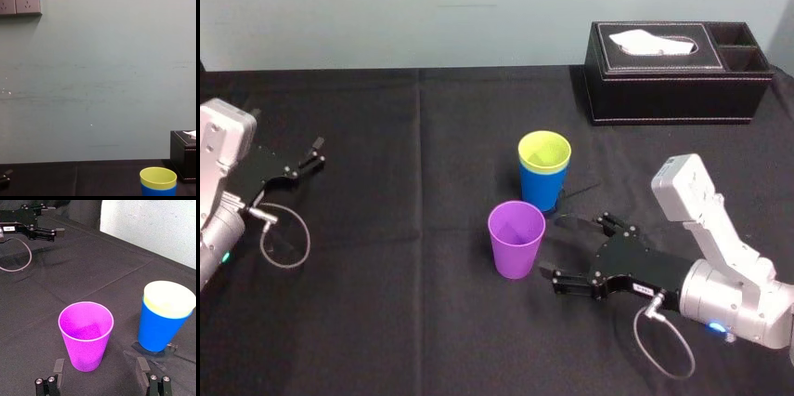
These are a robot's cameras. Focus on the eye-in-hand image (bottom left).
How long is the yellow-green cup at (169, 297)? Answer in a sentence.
The length of the yellow-green cup at (169, 297) is about 4.0 inches.
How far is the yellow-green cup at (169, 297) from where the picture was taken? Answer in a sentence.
The distance from the camera to the yellow-green cup at (169, 297) is 8.7 inches.
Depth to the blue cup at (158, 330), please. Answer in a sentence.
Along the camera's viewing axis, the blue cup at (158, 330) is 9.1 inches out.
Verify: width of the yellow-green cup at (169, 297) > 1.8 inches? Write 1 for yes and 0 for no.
1
